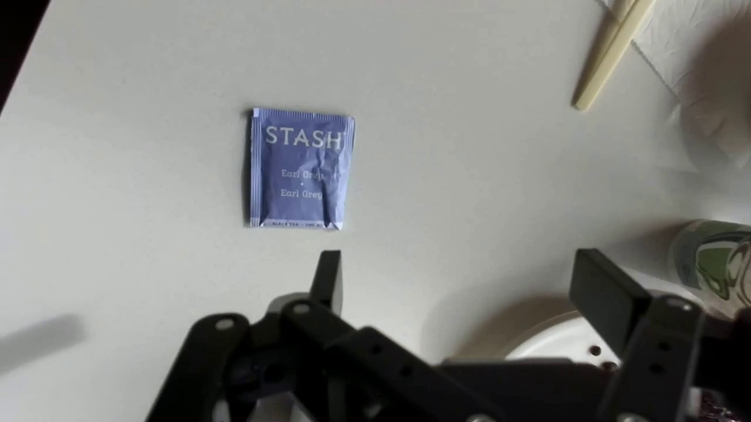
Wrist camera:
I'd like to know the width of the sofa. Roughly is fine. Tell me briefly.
The camera can't see the sofa from here.
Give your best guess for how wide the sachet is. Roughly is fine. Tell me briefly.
Around 0.06 meters across.
